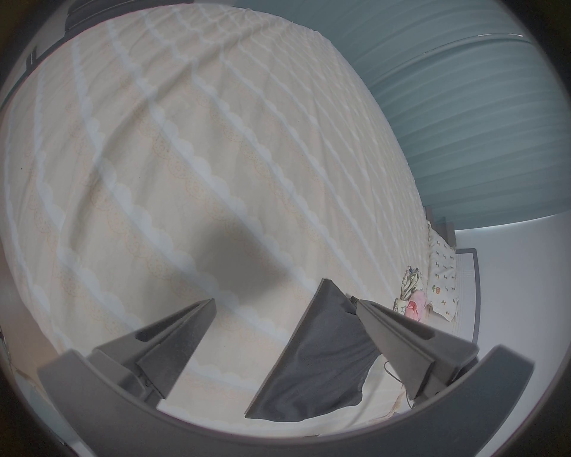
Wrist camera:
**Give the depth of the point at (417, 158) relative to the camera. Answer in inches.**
39.9 inches

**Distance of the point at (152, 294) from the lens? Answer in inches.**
4.0 inches

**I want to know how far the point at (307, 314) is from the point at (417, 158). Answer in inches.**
61.7 inches

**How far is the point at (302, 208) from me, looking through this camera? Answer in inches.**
8.4 inches

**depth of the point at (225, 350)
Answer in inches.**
5.1 inches

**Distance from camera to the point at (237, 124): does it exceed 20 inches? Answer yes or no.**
no

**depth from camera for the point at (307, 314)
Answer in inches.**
7.4 inches

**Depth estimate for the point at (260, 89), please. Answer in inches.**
7.6 inches

